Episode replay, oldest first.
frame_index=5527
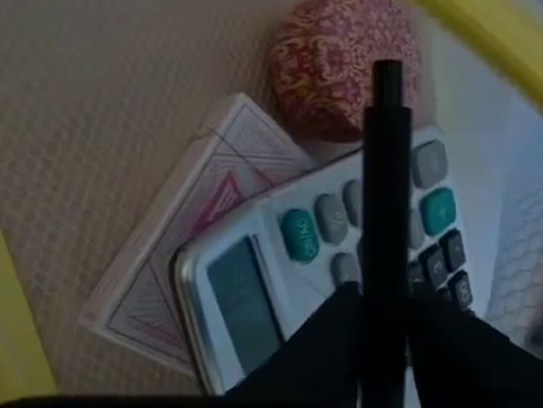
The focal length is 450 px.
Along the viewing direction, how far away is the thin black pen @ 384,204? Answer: 8.9 cm
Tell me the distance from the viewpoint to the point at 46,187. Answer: 14.1 cm
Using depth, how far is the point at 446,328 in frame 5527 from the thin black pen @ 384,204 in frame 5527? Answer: 2.8 cm
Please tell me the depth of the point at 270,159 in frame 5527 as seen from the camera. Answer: 17.3 cm
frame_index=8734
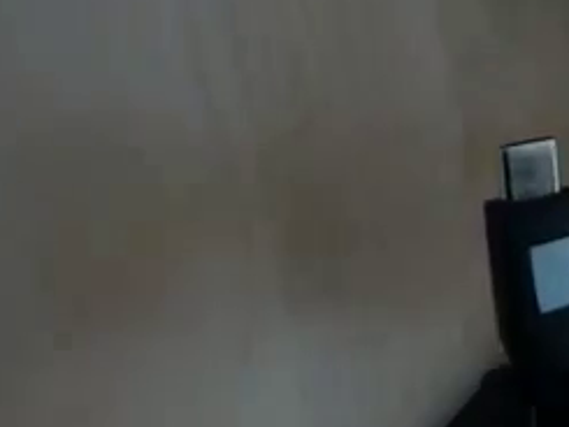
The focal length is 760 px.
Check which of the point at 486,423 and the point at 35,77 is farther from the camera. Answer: the point at 35,77
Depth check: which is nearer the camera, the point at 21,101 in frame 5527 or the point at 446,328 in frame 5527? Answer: the point at 446,328 in frame 5527
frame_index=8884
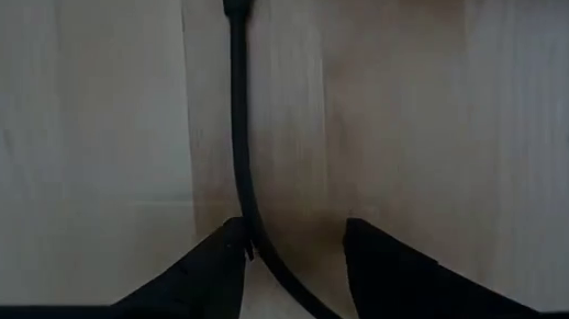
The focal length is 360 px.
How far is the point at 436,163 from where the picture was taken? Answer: 10.9 cm
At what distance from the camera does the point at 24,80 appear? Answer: 11.2 cm
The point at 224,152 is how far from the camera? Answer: 11.0 cm
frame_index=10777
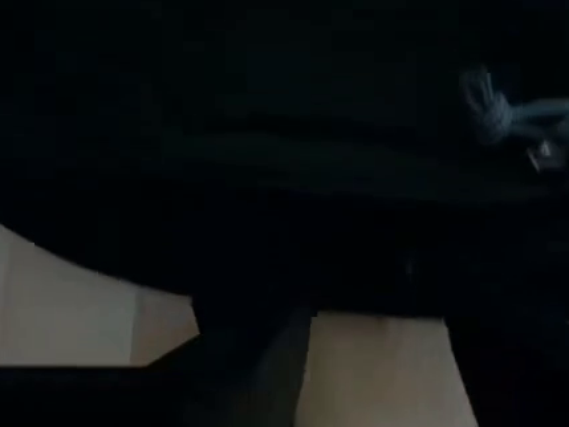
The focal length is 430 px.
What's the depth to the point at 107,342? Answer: 15.4 cm
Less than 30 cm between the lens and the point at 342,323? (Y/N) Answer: Y
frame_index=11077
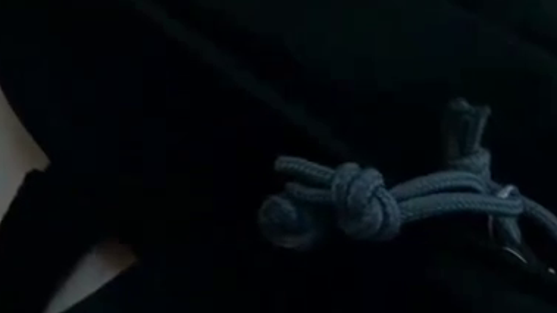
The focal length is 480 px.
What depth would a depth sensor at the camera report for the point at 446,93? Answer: 14.5 cm
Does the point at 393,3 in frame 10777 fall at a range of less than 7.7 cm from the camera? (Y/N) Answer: N
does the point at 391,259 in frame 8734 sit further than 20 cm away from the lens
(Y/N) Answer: N
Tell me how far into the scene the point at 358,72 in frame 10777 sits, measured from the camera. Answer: 16.2 cm
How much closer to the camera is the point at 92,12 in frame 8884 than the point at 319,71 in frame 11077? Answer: 3.0 cm
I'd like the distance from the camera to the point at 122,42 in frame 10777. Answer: 17.2 cm
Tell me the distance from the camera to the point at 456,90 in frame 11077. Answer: 14.7 cm
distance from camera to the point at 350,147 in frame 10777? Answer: 15.4 cm
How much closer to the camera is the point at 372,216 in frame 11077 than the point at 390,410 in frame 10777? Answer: 5.5 cm
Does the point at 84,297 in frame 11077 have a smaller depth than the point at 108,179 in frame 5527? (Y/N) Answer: Y
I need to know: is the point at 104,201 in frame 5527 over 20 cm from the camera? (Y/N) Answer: N
